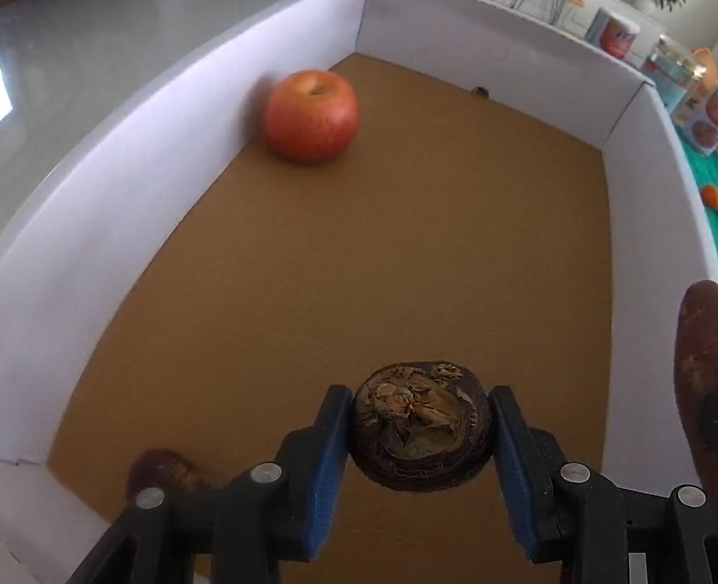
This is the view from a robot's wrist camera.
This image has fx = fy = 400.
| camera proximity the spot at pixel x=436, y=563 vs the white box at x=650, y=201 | spot at pixel x=436, y=563 |
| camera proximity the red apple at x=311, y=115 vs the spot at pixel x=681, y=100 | red apple at x=311, y=115 |
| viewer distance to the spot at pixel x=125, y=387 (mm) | 179 |
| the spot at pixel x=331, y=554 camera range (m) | 0.152 |
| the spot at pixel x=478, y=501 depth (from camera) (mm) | 169 |
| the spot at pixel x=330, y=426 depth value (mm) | 95 |
